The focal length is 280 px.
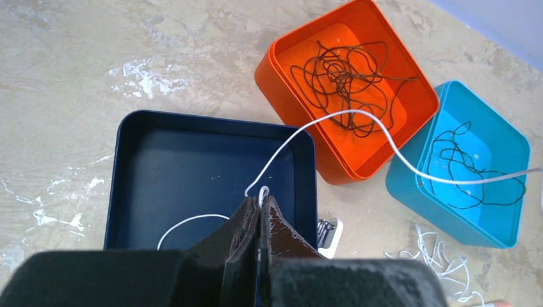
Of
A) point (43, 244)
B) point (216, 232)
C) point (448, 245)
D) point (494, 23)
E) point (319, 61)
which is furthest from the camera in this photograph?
point (494, 23)

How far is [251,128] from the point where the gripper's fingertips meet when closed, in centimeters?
15.0

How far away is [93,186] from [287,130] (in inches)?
7.77

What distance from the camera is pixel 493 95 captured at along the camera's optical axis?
0.51 metres

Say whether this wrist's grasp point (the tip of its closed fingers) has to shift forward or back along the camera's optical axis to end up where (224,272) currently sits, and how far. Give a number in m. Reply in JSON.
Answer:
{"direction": "back", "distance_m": 0.103}

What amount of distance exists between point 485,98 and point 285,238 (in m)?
0.58

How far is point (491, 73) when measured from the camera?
0.52m

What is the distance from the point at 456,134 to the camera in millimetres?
450

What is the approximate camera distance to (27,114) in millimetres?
252

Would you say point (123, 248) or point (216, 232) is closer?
point (216, 232)

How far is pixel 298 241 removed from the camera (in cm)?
8.5

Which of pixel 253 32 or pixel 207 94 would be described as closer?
pixel 207 94

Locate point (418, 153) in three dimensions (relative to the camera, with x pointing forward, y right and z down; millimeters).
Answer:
(353, 184, -3)

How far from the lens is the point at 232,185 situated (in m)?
0.30

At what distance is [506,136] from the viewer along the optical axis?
1.429ft

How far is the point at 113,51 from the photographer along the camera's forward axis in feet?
0.95

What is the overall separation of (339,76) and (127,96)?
0.27 m

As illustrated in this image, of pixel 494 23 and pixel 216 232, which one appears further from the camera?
pixel 494 23

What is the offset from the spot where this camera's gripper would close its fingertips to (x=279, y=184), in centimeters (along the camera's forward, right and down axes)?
(17.7, 1.2, 0.8)

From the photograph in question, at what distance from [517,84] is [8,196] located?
804 millimetres

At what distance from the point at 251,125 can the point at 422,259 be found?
0.31 metres

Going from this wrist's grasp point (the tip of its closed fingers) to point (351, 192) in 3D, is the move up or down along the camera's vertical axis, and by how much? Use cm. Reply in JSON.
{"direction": "down", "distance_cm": 2.3}

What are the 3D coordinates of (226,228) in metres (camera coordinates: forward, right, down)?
(0.095, -0.017, 0.025)

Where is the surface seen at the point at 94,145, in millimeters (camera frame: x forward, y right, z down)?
(267, -177, -10)

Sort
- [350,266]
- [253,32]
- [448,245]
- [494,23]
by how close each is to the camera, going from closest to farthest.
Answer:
[350,266], [253,32], [448,245], [494,23]

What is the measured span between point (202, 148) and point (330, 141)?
0.14 m

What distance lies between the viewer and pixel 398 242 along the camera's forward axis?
0.37m
